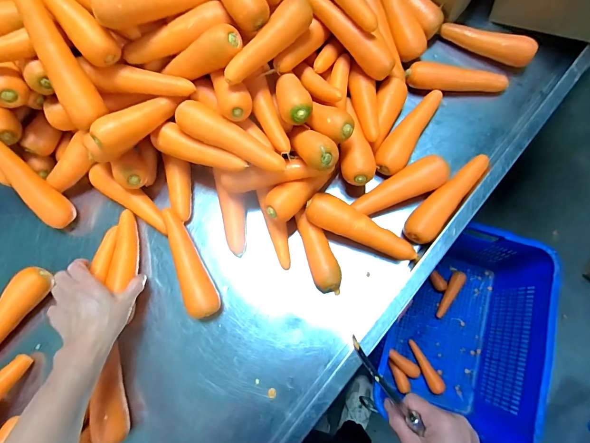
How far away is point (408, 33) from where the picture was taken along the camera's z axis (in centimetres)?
55.9

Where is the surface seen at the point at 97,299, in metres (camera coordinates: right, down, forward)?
(-0.259, 0.102, 0.432)

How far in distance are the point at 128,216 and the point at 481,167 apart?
0.57 metres

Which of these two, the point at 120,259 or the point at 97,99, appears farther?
the point at 120,259

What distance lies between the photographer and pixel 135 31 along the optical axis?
0.45 metres

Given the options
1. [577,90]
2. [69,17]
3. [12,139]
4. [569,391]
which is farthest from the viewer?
[577,90]

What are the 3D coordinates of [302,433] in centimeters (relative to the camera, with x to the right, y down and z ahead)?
(0.9, 26.7, 41.7)

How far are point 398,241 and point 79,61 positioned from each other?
0.52 metres

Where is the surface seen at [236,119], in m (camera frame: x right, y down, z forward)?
(-0.077, -0.136, 0.437)

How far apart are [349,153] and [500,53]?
1.154 ft

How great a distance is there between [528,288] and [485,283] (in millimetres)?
190

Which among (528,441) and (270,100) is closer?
(270,100)

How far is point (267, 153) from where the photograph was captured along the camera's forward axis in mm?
434

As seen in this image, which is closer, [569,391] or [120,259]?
[120,259]

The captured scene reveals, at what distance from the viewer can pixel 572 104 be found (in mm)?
1433

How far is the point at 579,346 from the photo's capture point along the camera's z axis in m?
1.17

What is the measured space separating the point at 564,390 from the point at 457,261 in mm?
539

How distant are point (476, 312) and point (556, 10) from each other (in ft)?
3.18

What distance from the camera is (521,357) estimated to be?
98.7cm

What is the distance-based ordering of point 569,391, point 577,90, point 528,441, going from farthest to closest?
point 577,90
point 569,391
point 528,441

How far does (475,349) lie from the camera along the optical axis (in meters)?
1.17

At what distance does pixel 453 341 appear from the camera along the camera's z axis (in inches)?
46.74

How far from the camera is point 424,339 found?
1189 millimetres
